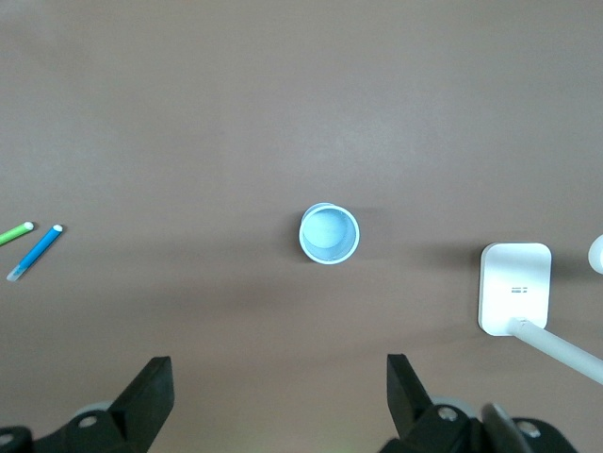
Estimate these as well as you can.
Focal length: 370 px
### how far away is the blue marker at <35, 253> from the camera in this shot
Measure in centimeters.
63.0 centimeters

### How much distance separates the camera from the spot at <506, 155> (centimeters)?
62.8 centimeters

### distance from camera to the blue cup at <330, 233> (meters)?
0.636 meters

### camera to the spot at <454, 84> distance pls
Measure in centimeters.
61.4 centimeters

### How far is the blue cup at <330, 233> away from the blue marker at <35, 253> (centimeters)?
51.6 centimeters

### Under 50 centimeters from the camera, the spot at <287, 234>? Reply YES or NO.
NO

